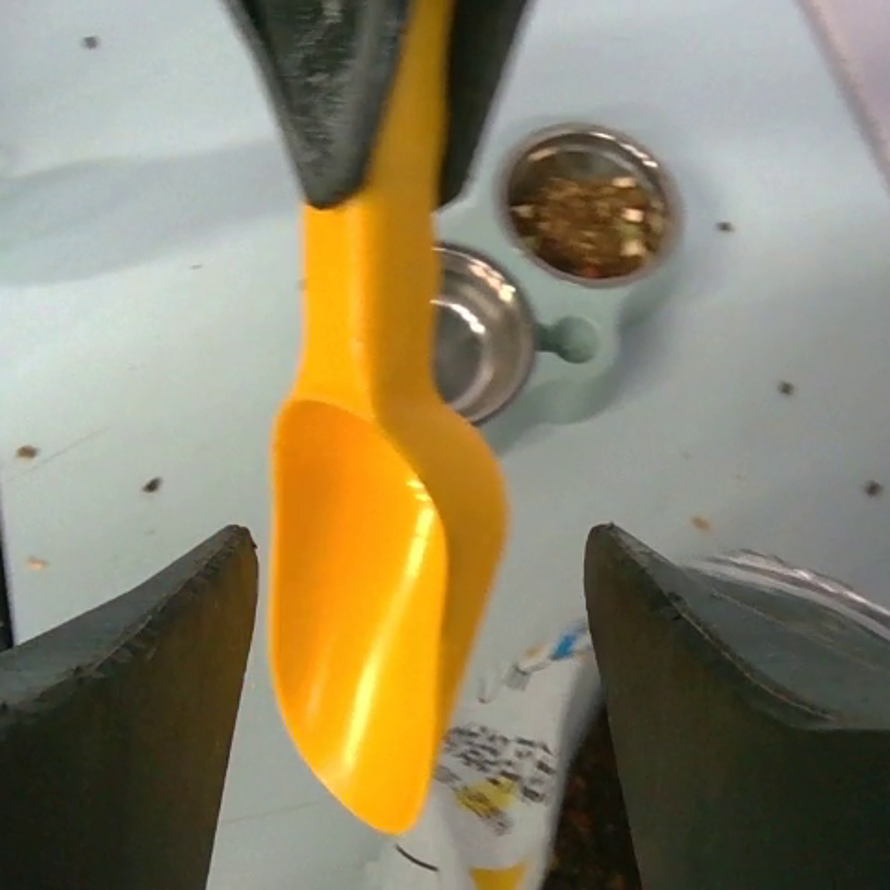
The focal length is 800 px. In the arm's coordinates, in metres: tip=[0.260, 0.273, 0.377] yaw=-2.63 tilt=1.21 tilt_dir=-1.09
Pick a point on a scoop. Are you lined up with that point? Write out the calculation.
Scoop: pixel (390, 510)
Where the gripper would land if lowered straight down: (409, 565)
Offset right in the image ≈ -0.003 m
Offset up in the image ≈ 0.012 m
Image right, in the arm's axes = (cos(yaw), sin(yaw)) = (cos(-2.63), sin(-2.63)) = (-0.872, -0.490)
Image up, in the arm's axes = (-sin(yaw), cos(yaw)) = (0.490, -0.872)
Move = offset right * image right + offset up * image up = -0.003 * (-0.872, -0.490) + 0.012 * (0.490, -0.872) = (0.008, -0.009) m
Target = tip + move = (0.260, 0.273) + (0.008, -0.009) = (0.268, 0.264) m
Distance to move = sqrt(0.008^2 + (-0.009)^2) = 0.012 m
Lined up (within 0.02 m)? 0.012 < 0.02, so yes
